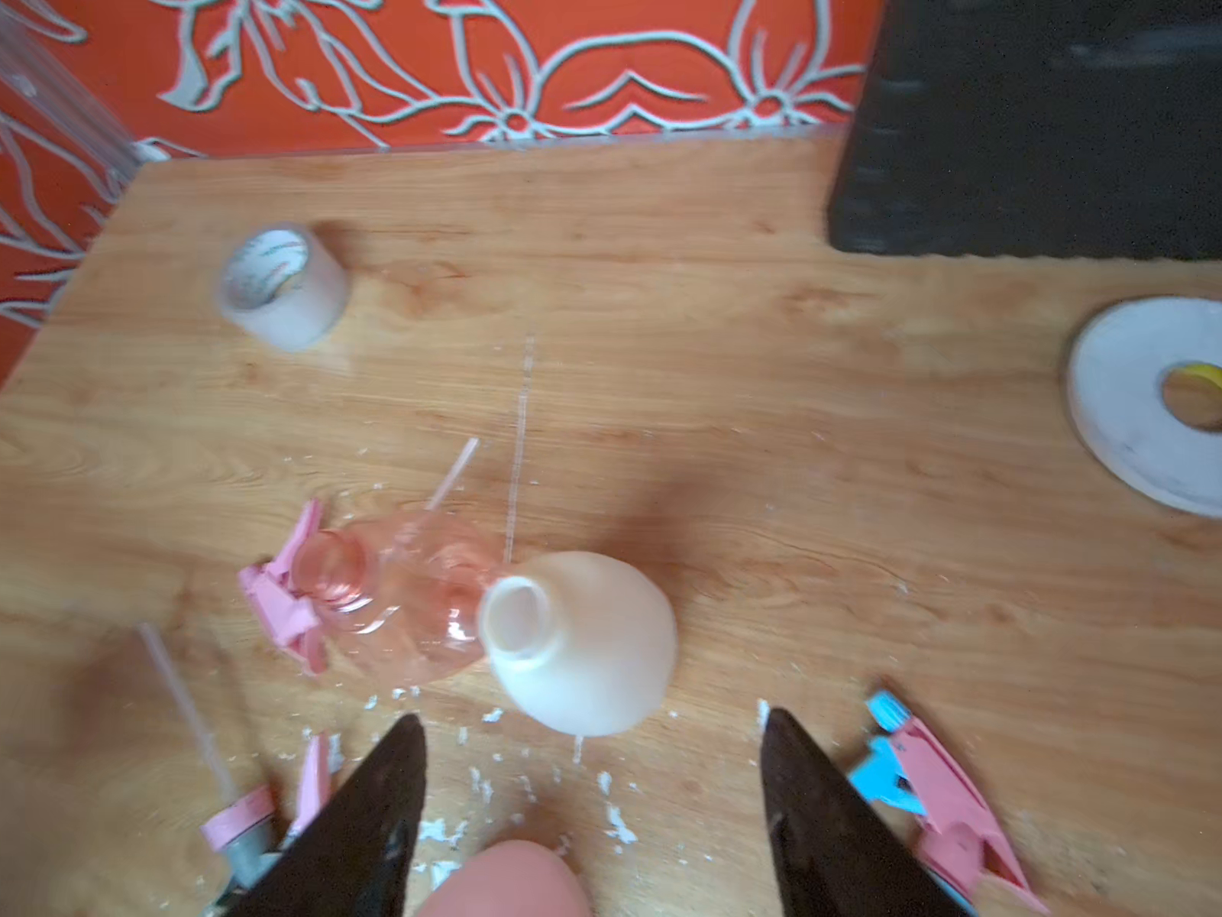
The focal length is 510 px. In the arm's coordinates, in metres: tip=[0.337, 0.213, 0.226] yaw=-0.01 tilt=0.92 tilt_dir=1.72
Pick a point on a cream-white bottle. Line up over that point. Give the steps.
Cream-white bottle: pixel (578, 632)
Where the gripper would land: (673, 718)
Error right in the image ≈ -0.023 m
Error up in the image ≈ 0.028 m
Image right, in the arm's axes = (cos(yaw), sin(yaw)) = (cos(-0.01), sin(-0.01)) = (1.000, -0.010)
Image up, in the arm's axes = (-sin(yaw), cos(yaw)) = (0.010, 1.000)
Move = error right × image right + error up × image up = -0.023 × (1.000, -0.010) + 0.028 × (0.010, 1.000) = (-0.023, 0.028) m
New position = tip + move = (0.337, 0.213) + (-0.023, 0.028) = (0.314, 0.241) m
Distance to move = √((-0.023)² + 0.028²) = 0.036 m
Already lined up (within 0.02 m)? 0.036 ≥ 0.02, so no
